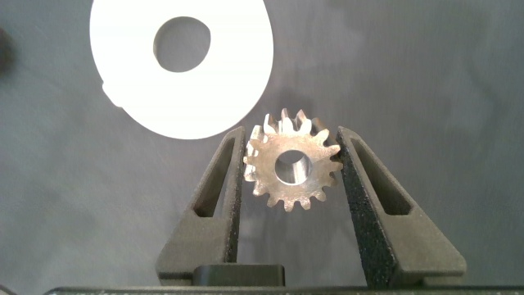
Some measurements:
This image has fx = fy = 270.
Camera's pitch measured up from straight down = 10 degrees
